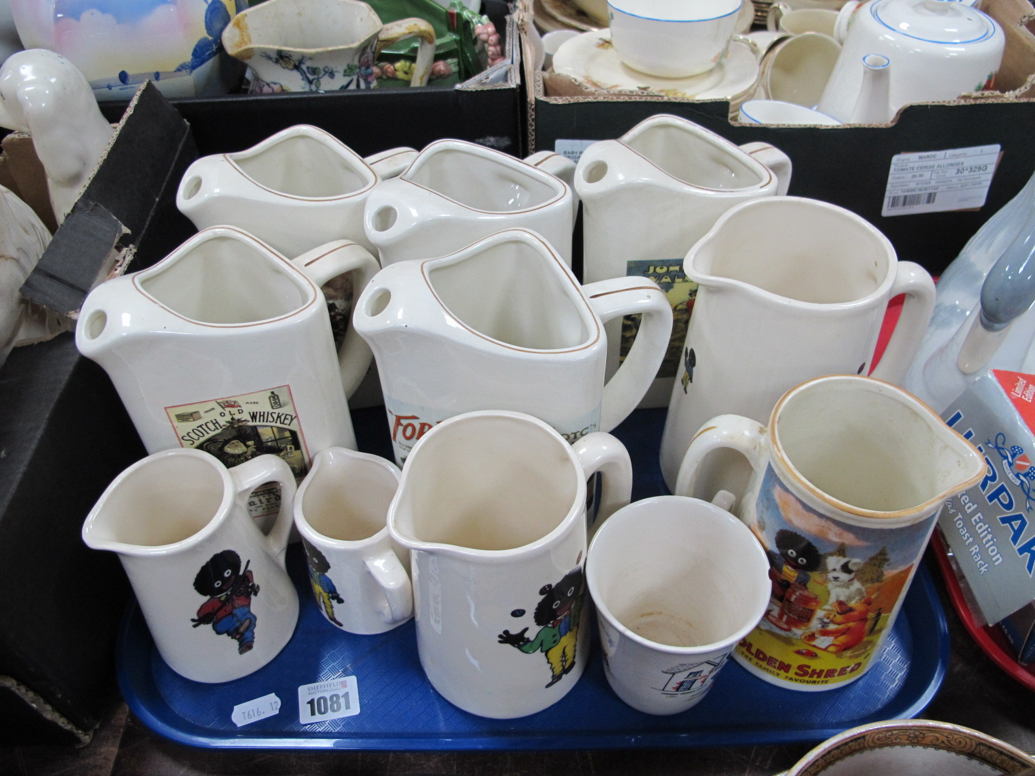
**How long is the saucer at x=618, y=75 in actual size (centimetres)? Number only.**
13.6

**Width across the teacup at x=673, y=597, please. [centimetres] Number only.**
8.5

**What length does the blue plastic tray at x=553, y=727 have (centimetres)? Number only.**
39.4

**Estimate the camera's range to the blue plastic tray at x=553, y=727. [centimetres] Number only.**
49.3

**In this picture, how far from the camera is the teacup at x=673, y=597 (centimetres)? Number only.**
52.2

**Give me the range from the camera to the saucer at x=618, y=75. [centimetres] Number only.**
70.0

